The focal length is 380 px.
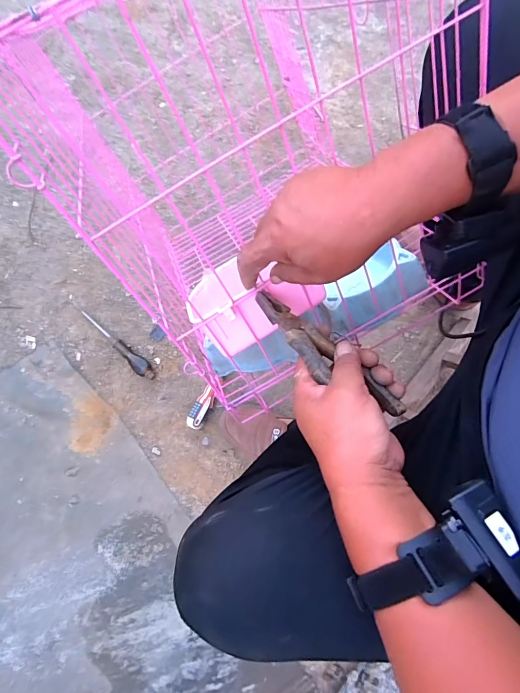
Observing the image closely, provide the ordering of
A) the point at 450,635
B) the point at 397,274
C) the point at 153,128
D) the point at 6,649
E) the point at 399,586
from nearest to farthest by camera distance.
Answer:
the point at 450,635, the point at 399,586, the point at 397,274, the point at 6,649, the point at 153,128

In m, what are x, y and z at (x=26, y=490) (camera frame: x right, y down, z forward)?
(-0.459, 0.283, 0.745)

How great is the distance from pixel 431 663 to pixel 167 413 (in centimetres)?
62.8

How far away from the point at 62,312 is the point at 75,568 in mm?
510

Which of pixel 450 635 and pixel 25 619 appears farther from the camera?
pixel 25 619

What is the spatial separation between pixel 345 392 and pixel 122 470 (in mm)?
609

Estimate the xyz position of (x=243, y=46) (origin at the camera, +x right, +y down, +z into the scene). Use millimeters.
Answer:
(-38, -693, 879)

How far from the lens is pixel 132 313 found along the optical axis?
803 mm

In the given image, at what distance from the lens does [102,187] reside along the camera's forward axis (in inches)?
32.30

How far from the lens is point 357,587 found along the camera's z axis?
0.278m

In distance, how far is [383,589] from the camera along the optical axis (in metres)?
0.260

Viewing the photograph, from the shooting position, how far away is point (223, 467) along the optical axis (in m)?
0.759

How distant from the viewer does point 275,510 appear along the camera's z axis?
326 mm

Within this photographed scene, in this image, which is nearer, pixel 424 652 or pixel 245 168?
pixel 424 652

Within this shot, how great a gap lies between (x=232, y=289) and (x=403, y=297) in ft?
0.652

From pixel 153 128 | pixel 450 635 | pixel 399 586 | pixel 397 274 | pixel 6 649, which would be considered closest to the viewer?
pixel 450 635

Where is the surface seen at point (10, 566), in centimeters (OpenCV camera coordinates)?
(-47.3, 41.6, 72.0)

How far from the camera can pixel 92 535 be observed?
2.429 ft

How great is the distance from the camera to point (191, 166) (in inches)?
32.68

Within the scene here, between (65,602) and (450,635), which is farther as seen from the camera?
(65,602)

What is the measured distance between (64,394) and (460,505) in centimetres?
74.3

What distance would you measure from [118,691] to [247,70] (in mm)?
1300

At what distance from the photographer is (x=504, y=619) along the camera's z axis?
239 millimetres
